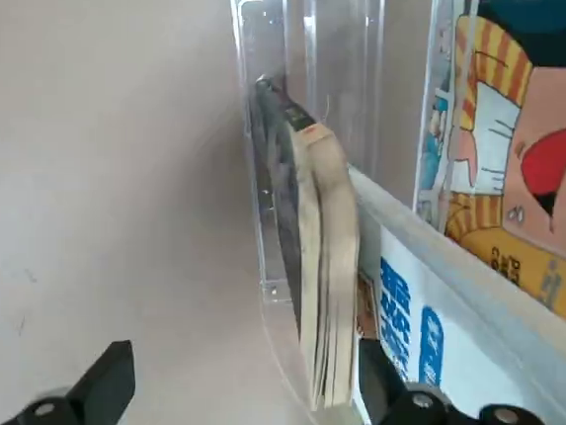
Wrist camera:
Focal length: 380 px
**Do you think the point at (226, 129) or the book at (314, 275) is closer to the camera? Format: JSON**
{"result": "book at (314, 275)"}

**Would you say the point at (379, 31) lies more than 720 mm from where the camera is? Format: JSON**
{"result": false}

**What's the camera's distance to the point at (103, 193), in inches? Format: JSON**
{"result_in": 15.1}

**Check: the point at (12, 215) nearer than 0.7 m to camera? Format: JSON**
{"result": true}

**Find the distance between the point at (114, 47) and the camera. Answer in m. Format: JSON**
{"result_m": 0.324}

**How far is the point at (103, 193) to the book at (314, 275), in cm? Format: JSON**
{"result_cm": 29.3}

